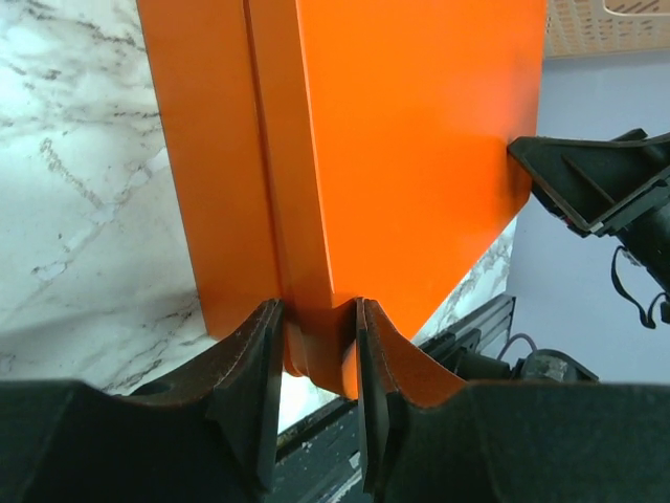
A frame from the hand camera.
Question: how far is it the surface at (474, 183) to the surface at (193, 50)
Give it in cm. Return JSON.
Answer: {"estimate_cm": 17.3}

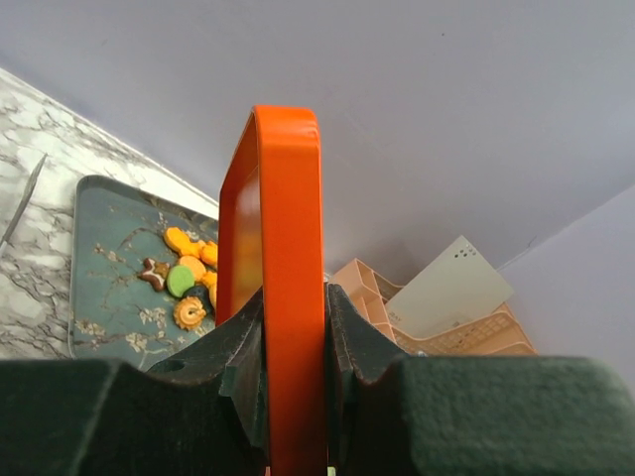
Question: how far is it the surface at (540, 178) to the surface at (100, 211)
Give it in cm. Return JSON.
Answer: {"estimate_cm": 84.3}

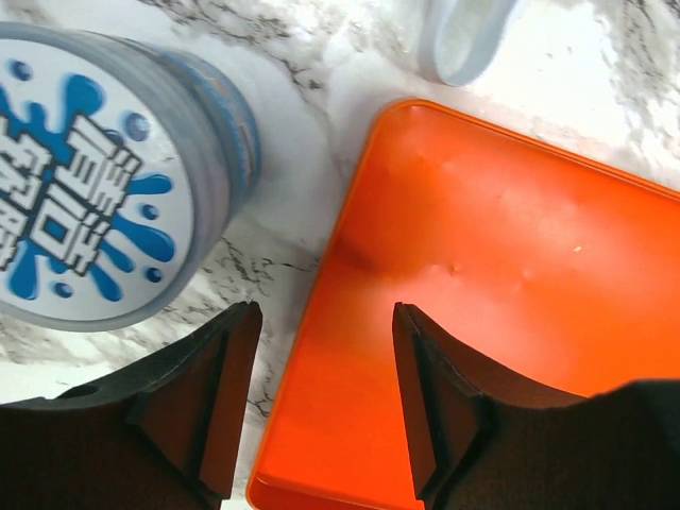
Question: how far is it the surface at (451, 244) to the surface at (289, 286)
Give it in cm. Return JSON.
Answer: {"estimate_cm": 6.7}

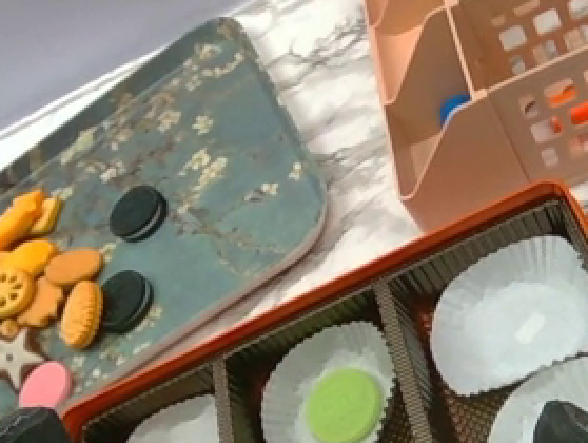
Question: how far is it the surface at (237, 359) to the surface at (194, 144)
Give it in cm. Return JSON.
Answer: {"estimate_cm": 25.3}

